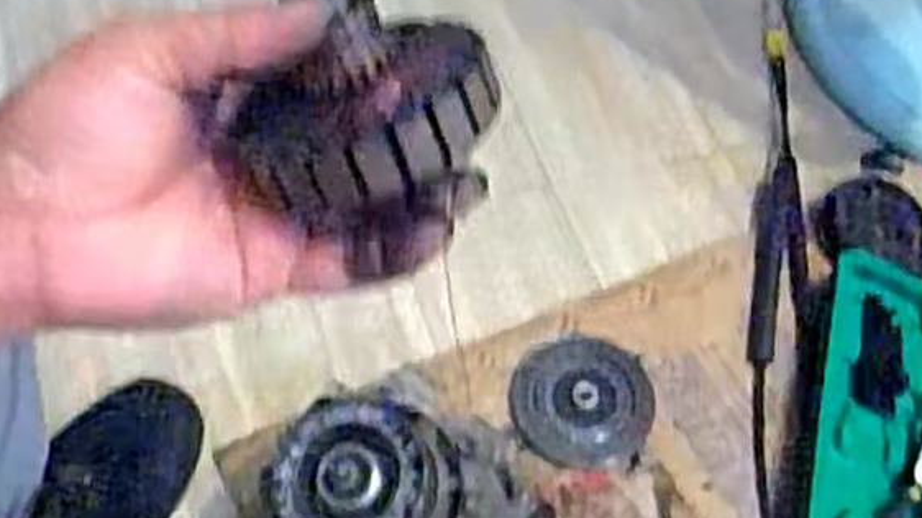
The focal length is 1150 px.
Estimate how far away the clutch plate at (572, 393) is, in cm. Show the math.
Edges: (507, 400), (655, 400)
Physical size ≈ 10.9 cm
Size in the image = 655 - 507 = 148 px
Distance from the camera = focal length * physical size / size in the image = 1150 * 10.9 / 148 = 84.7 cm
